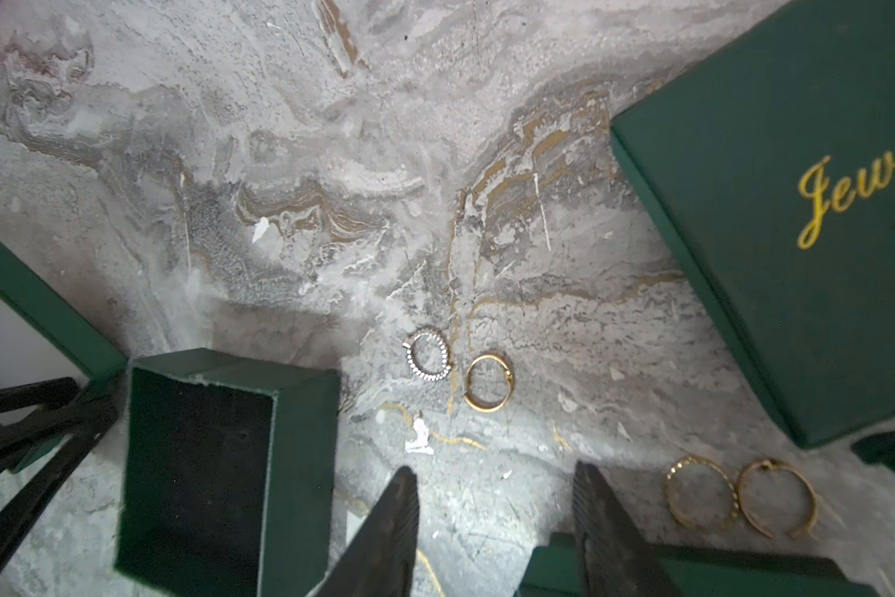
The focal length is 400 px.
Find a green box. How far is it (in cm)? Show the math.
Position in the image: (227, 481)
Edge pixels: (124, 478), (332, 494)
Span in the image = sqrt((332 - 124)^2 + (494 - 478)^2) = 209 px
Real span: about 8.8 cm
Distance from the camera = focal length * real span / span in the image = 400 * 8.8 / 209 = 16.8 cm
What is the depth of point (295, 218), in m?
0.186
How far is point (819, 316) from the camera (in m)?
0.090
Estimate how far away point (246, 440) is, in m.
0.168
